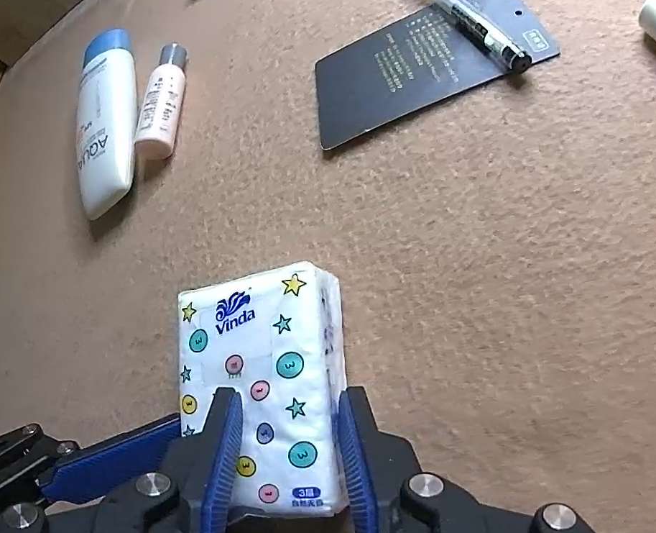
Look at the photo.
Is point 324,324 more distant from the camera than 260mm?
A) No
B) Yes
A) No
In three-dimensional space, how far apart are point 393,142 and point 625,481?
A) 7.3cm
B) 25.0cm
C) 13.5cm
C) 13.5cm
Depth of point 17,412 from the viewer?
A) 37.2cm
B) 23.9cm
B) 23.9cm
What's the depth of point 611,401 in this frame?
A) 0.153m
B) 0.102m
B) 0.102m
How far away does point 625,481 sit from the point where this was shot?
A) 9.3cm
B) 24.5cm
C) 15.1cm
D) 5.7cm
A) 9.3cm
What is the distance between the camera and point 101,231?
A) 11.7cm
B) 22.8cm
B) 22.8cm
